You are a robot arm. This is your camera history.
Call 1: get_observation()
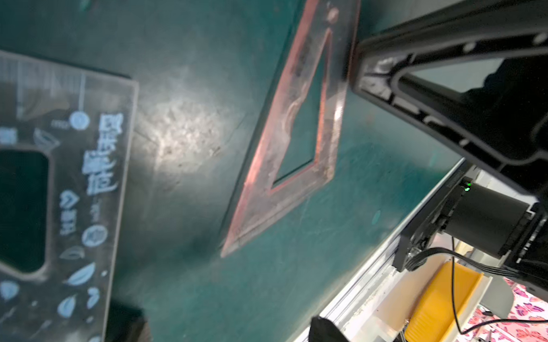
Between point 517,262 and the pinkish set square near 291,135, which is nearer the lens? The pinkish set square near 291,135 sits closer.
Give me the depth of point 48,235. The depth is 5.5 cm.
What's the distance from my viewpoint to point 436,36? It's about 9.7 cm away.
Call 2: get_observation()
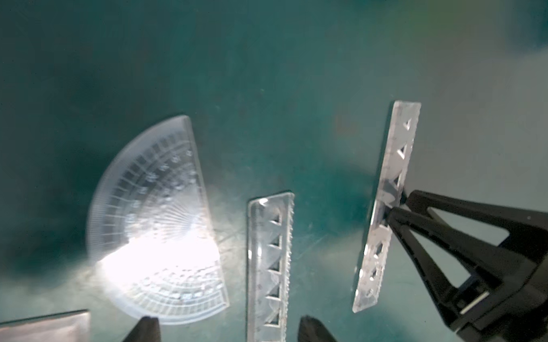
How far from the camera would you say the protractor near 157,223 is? The camera is 11.8 cm from the protractor near 157,223.
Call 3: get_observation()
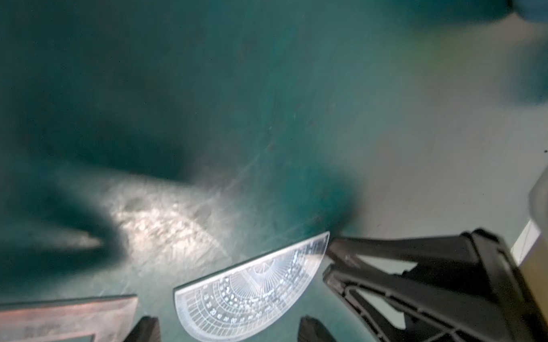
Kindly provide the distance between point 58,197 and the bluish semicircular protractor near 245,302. I'd say 11.0 cm.
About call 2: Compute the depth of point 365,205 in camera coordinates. Depth: 21.0 cm.
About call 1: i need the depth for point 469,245 I'd estimate 34.8 cm.
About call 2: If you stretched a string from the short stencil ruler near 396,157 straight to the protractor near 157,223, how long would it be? I'd say 17.7 cm.
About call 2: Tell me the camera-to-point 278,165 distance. Point 278,165 sits about 15.4 cm away.
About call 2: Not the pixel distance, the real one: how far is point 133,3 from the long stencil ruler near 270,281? roughly 15.1 cm
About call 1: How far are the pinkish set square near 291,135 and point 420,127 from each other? I get 5.3 cm.
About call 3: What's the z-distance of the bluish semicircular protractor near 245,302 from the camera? Around 15.1 cm.
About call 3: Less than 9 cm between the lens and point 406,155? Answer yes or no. no
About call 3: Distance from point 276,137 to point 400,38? Close to 8.5 cm.
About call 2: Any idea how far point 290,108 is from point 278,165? My estimate is 2.9 cm.
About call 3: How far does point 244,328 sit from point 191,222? Roughly 8.3 cm.
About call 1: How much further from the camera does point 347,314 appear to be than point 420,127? Close to 15.8 cm.
